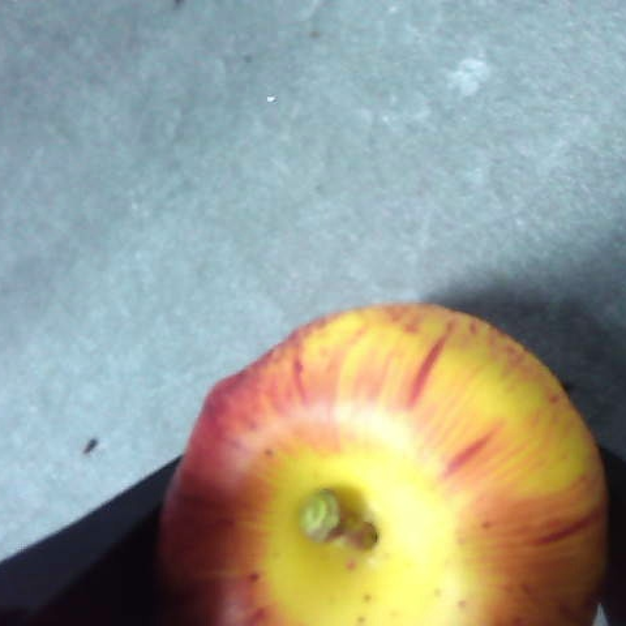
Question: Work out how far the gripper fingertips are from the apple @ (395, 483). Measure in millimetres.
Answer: Estimated at 50 millimetres.

